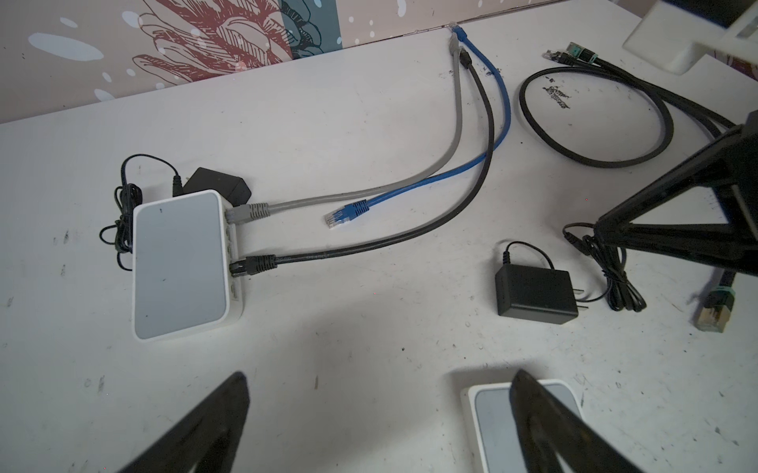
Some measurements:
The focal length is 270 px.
### sideways move needed to align with the plug at (x=533, y=291)? Use cm.
12.0 right

### would 20 cm of forward travel leave the gripper short of the plug at (x=533, y=291)
No

